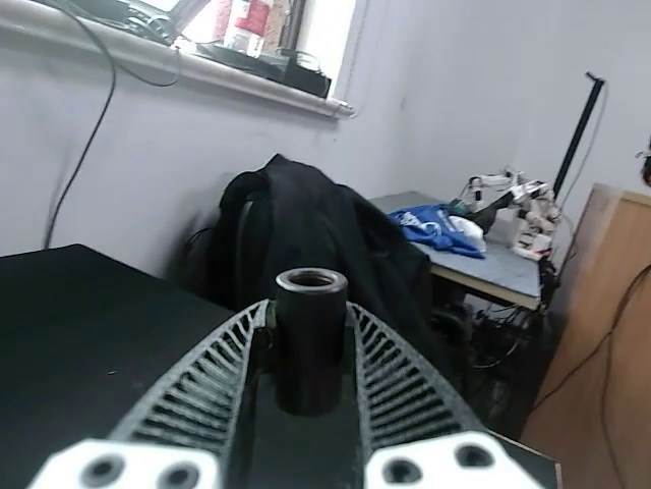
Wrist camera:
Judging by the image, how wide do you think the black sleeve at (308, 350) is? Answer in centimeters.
2cm
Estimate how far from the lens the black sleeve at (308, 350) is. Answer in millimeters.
128mm
